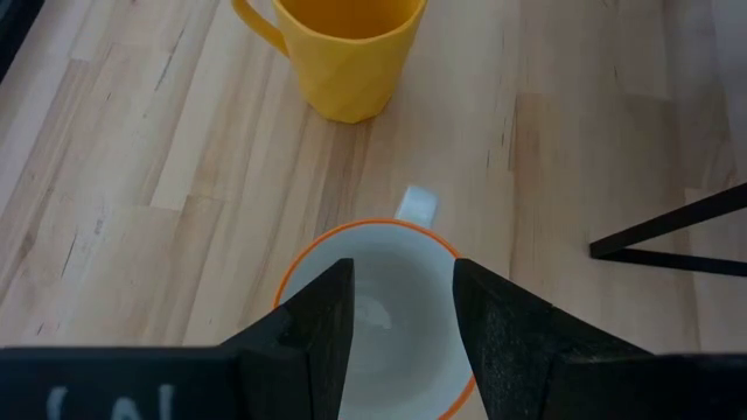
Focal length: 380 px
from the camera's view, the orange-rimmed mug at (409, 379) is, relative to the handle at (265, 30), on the right.
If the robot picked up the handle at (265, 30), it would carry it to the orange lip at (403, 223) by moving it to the right in the frame.
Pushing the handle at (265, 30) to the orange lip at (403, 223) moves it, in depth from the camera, closer
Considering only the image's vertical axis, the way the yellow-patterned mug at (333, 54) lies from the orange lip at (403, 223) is up.
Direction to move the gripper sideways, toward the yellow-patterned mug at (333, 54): left.
